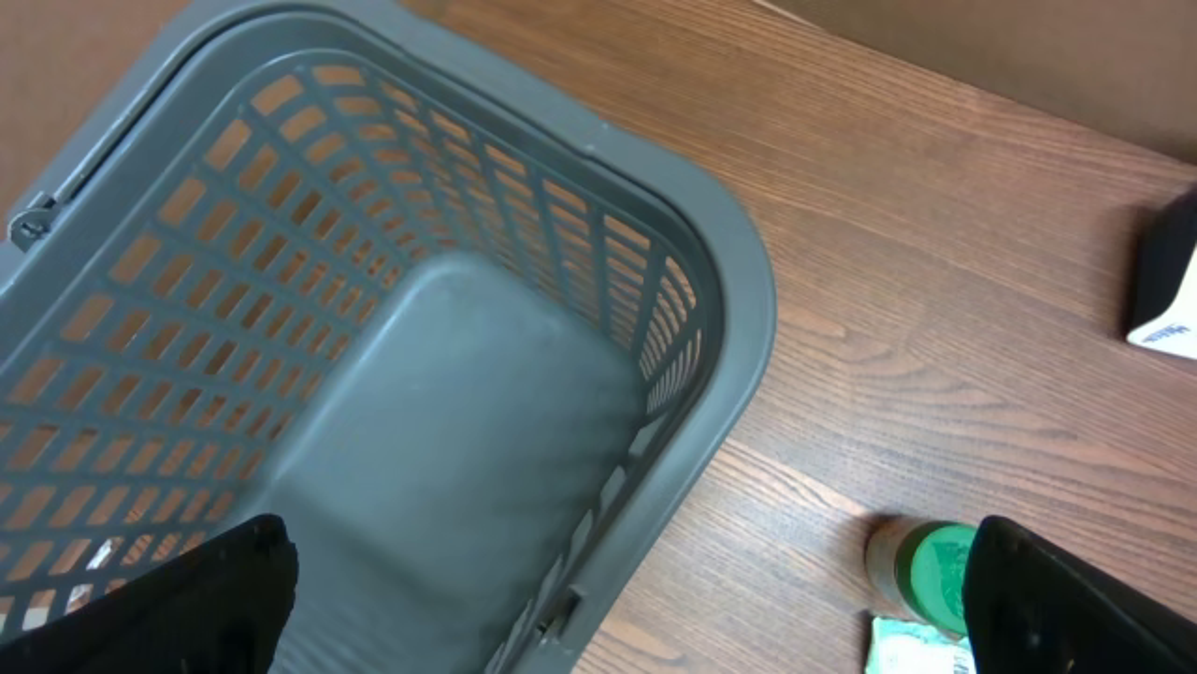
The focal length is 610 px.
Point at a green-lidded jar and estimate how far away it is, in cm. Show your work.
Location: (917, 555)
Opposite edges: (914, 616), (923, 521)
Size in pixels = √((923 − 914)² + (616 − 521)²) = 95 px
Actual size ≈ 5.9 cm
Depth = focal length × actual size ÷ size in pixels = 610 × 5.9 ÷ 95 = 37.9 cm
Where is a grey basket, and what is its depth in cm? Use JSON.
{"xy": [388, 306], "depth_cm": 50.4}
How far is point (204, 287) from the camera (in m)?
0.373
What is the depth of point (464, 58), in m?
0.259
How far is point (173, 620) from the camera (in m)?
0.071
